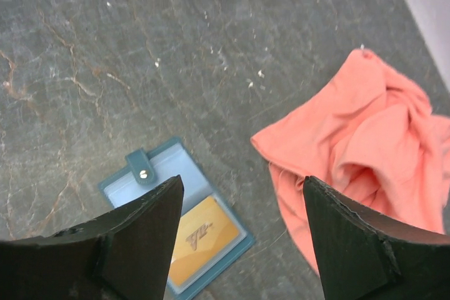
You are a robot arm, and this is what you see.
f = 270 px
### What's the distance from the claw tips to the salmon-pink cloth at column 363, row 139? A rough figure will do.
0.23 metres

### Which way is the gold card from the fingertips, left or right, and how far? A rough figure will do.
0.04 metres to the left

### Would a 0.02 metres advance of the TCP along its approach vector fall short of the gold card?
yes

